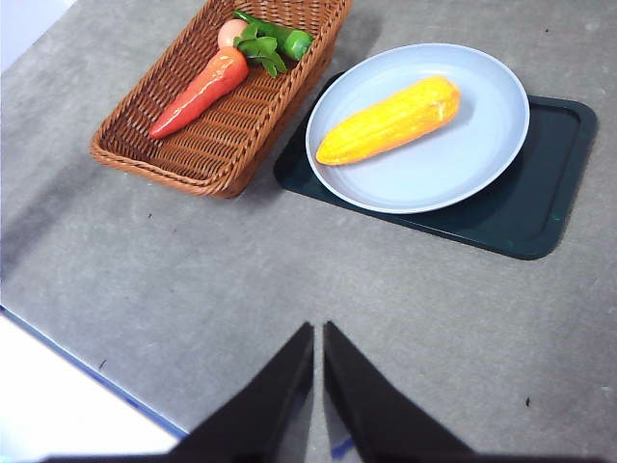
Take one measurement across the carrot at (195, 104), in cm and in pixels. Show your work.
Real span: about 12.2 cm
Edges: (169, 134), (241, 53)
Apparent span = sqrt((241 - 169)^2 + (134 - 53)^2) = 108 px
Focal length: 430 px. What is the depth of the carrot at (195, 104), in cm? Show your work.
Distance = focal length * real span / apparent span = 430 * 12.2 / 108 = 48.6 cm
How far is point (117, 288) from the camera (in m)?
0.424
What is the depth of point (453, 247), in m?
0.355
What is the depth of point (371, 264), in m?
0.366
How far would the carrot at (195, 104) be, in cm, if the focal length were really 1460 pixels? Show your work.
Distance = focal length * real span / apparent span = 1460 * 12.2 / 108 = 164.9 cm
